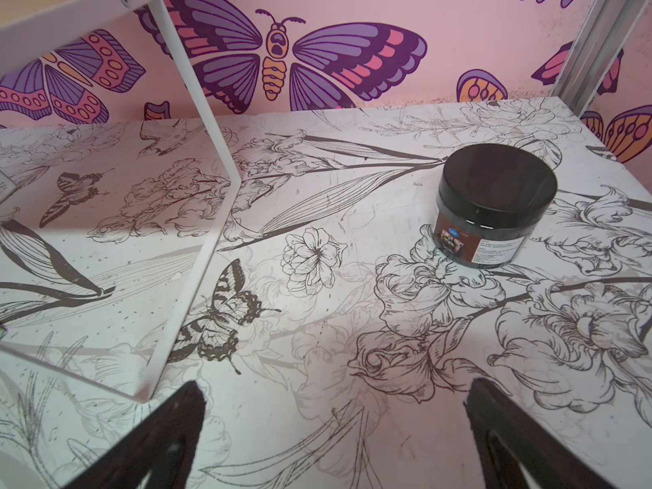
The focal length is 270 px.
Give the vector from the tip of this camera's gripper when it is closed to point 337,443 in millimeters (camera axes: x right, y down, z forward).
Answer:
(3, 54, 59)

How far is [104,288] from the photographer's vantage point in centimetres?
23.6

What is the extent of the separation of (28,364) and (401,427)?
0.846 ft

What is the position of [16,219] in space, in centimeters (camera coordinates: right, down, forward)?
(-33.1, -2.5, 30.4)

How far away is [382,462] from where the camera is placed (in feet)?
0.48

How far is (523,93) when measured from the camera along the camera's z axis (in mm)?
383

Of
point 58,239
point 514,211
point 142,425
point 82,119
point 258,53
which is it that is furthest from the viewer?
point 82,119

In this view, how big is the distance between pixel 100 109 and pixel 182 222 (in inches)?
13.30

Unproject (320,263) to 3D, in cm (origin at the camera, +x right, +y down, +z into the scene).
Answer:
(-0.5, 1.4, 23.1)

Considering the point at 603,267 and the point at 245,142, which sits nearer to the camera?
the point at 603,267

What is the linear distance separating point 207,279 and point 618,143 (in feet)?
1.56

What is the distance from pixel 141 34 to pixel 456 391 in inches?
20.52

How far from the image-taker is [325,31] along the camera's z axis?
354mm

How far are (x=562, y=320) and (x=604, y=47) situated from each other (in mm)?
354

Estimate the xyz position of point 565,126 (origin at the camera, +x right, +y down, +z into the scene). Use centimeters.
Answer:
(28.7, -13.2, 31.7)

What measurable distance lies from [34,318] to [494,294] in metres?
0.36

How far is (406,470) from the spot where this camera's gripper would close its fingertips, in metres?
0.09

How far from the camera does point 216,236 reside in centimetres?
25.8

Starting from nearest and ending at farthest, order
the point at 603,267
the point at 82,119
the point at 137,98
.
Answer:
1. the point at 603,267
2. the point at 137,98
3. the point at 82,119

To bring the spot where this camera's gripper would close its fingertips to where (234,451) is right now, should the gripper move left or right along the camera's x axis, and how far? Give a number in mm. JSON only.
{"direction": "left", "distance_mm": 55}

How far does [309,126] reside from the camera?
368 millimetres

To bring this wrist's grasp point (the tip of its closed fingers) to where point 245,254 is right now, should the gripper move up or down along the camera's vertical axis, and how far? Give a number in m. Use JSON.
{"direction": "up", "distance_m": 0.042}

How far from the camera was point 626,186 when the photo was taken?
0.828 feet

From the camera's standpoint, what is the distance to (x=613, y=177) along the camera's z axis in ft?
0.86

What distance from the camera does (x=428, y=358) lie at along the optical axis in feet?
0.58

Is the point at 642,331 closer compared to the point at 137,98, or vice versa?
the point at 642,331
